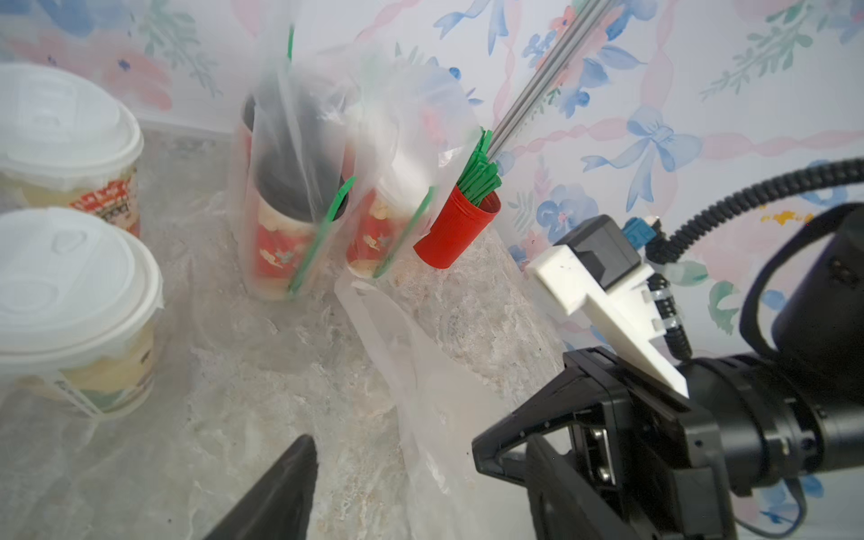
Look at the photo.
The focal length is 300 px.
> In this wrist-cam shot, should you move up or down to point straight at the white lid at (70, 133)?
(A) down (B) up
B
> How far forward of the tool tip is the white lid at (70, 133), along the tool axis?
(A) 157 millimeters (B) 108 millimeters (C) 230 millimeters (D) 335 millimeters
A
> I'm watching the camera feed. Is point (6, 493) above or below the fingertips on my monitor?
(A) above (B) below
B
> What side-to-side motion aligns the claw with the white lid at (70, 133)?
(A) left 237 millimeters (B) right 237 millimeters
A
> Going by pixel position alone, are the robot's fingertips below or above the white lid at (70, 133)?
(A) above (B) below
B
